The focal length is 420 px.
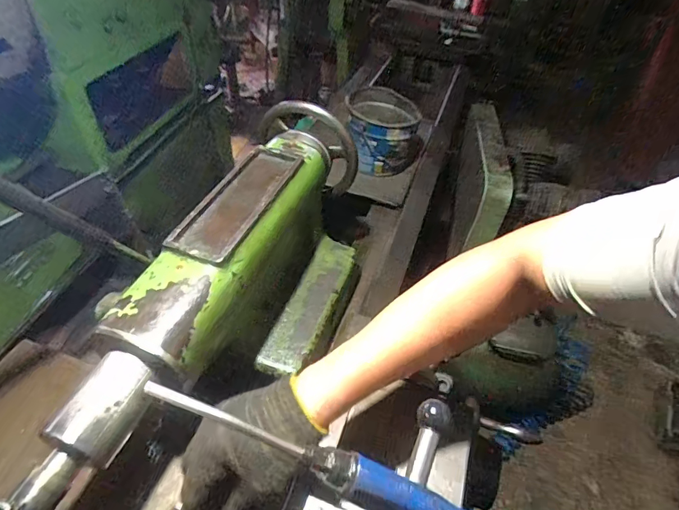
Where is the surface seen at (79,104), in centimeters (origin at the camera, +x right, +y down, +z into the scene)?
(-83.9, -48.7, 137.0)

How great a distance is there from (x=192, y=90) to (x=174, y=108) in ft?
0.512

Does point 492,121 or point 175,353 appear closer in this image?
point 175,353

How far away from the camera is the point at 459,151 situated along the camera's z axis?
116.7 cm

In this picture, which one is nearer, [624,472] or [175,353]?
[175,353]

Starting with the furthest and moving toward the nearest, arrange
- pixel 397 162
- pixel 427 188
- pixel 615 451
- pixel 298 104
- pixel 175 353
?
pixel 615 451 → pixel 427 188 → pixel 397 162 → pixel 298 104 → pixel 175 353

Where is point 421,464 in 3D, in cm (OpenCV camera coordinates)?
(5.5, 14.0, 28.3)

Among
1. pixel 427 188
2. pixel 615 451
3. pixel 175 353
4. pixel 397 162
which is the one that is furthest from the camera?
pixel 615 451

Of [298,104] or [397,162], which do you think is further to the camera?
[397,162]

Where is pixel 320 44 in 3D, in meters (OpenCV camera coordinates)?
(-0.099, -1.104, 2.226)

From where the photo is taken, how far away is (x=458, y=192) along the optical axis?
1.261 meters

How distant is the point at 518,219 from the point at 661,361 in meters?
0.743

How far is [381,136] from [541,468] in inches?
48.17

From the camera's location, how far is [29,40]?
1176 millimetres

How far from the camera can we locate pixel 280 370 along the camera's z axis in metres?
0.626

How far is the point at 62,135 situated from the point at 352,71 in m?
1.442

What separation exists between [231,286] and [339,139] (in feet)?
1.127

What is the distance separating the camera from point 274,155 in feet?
2.162

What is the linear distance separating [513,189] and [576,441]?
943 mm

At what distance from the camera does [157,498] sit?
1.580 feet

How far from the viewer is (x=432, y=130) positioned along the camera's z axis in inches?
44.60

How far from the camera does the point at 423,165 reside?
1209 millimetres

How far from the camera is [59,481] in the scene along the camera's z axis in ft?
1.207
